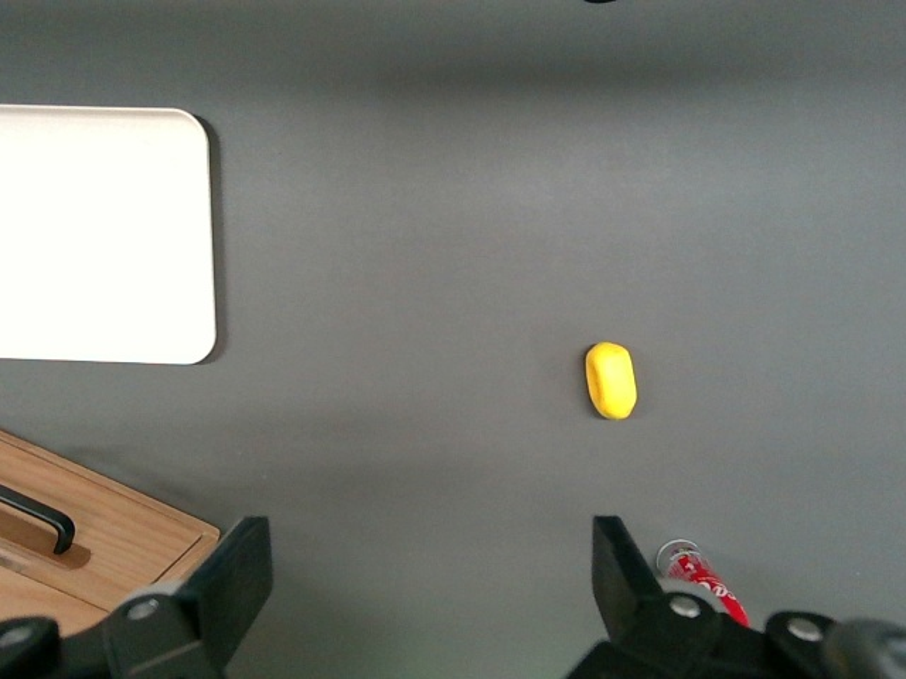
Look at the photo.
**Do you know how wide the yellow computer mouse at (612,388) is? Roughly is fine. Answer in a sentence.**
A grasp on the yellow computer mouse at (612,388) requires a jaw opening of about 5cm.

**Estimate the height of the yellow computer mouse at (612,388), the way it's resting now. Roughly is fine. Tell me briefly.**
The yellow computer mouse at (612,388) stands 5cm high.

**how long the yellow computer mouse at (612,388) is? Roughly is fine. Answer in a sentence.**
In the real world, the longest dimension of the yellow computer mouse at (612,388) is about 8cm.

